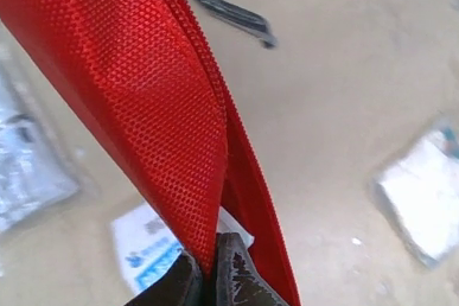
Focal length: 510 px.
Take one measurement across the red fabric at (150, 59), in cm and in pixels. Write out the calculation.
Real size ~ 3.1 cm
Edge pixels: (78, 115), (197, 25)
Size in pixels = sqrt((197 - 78)**2 + (115 - 25)**2) = 149 px
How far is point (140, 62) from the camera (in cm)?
9.9
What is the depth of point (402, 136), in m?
0.408
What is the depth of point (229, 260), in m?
0.120
